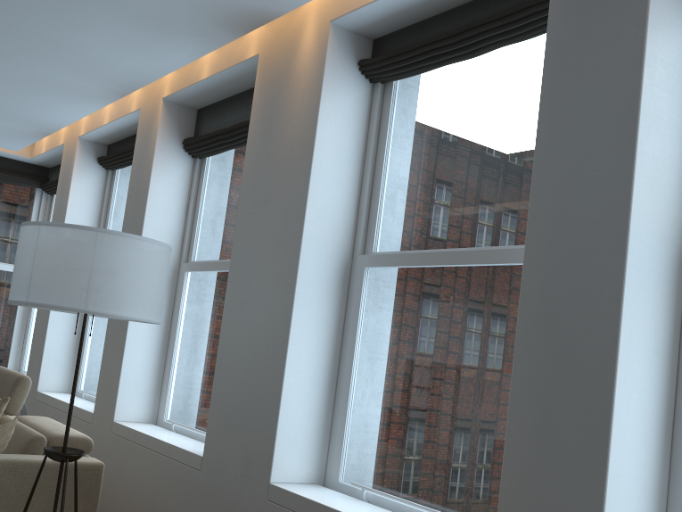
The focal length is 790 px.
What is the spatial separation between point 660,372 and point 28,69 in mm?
4530

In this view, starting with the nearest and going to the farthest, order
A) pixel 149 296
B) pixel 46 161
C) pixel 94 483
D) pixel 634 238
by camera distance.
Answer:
1. pixel 634 238
2. pixel 149 296
3. pixel 94 483
4. pixel 46 161

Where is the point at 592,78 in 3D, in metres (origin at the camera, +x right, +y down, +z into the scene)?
(0.84, -0.59, 2.70)

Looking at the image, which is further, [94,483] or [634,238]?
[94,483]

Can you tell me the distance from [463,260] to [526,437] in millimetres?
1017

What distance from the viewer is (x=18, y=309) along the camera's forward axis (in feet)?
28.0

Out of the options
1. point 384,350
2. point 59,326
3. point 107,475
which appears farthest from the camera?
point 59,326

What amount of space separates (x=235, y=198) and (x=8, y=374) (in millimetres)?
1897

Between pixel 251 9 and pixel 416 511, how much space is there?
2549 millimetres

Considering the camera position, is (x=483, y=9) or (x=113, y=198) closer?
(x=483, y=9)

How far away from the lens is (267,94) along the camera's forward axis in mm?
4445

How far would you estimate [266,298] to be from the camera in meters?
4.08

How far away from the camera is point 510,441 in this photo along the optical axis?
2690mm

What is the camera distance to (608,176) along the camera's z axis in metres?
2.58

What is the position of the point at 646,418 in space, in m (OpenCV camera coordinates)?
(0.95, 0.51, 2.52)

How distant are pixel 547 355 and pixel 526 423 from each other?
237 mm

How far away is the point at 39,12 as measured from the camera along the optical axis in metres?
4.36

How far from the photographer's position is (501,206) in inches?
135

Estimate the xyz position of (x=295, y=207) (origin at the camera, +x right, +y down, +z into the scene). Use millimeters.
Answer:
(-232, -246, 4009)

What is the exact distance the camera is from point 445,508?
10.8ft

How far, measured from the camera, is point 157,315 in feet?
11.7

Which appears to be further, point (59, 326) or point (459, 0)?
point (59, 326)

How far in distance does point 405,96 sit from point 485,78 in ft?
1.78
